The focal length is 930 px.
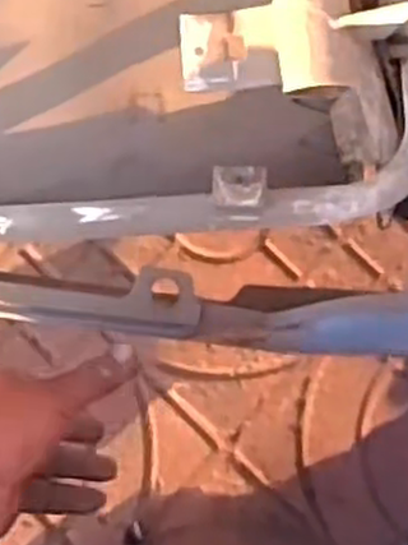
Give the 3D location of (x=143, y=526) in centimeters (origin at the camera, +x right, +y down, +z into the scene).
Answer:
(-5.3, 21.2, 82.4)

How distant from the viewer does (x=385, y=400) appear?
0.829 meters

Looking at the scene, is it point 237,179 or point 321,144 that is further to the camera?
point 321,144

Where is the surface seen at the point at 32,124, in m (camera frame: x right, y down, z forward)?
(-0.114, -0.098, 0.603)

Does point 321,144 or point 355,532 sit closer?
point 321,144

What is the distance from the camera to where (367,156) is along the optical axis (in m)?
0.591

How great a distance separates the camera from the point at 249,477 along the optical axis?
2.724 ft

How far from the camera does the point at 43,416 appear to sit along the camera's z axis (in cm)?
53.5

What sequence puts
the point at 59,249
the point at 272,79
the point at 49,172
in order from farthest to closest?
the point at 59,249
the point at 49,172
the point at 272,79

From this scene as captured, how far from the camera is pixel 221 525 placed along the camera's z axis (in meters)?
0.829

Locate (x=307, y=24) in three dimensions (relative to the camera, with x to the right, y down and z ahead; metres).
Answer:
(0.057, -0.133, 0.494)

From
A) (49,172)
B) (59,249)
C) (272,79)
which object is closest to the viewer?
(272,79)

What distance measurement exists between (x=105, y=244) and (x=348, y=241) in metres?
0.213

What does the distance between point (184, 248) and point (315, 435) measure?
0.631 feet

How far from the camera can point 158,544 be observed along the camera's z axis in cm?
82.2

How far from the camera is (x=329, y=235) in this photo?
0.828 metres

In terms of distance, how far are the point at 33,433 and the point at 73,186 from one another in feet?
0.588

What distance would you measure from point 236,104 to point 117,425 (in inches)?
12.91

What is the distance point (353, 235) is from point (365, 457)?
0.186 metres

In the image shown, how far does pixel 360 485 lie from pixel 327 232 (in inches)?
8.32

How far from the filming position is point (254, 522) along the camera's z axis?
830 millimetres

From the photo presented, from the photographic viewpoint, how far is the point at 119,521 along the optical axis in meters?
0.825
